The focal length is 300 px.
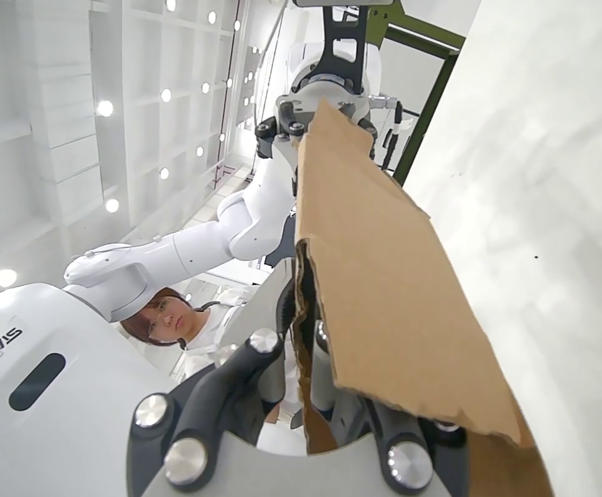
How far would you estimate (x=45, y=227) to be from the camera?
3.791m

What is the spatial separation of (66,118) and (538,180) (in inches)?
190.86

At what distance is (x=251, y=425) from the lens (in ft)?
0.260

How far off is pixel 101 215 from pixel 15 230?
42.12 inches

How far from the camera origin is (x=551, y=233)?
9.01 inches

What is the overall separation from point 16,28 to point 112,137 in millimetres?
1573

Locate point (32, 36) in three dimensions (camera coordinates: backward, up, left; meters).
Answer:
(-2.991, 2.272, 2.888)

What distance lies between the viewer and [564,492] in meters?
0.160

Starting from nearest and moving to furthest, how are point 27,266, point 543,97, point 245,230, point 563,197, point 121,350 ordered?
point 563,197
point 543,97
point 121,350
point 245,230
point 27,266

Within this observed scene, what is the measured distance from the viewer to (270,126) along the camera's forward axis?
0.210 metres

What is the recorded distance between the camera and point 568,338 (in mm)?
192

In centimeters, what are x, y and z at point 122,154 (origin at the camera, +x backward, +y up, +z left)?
(-436.8, 139.0, 262.6)

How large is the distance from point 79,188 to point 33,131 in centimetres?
83.8

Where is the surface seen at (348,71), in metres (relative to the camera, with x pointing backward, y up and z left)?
(-0.250, 0.152, -0.040)

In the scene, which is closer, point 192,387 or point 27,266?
point 192,387

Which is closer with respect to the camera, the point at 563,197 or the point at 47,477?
the point at 563,197

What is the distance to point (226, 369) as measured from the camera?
0.075 meters

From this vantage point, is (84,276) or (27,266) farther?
(27,266)

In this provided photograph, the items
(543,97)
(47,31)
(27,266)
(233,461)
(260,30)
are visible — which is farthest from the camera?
(260,30)

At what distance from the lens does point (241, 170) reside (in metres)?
6.615

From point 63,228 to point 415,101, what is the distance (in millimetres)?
4648

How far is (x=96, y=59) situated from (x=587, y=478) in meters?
5.366

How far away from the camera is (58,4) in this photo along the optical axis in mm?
3098
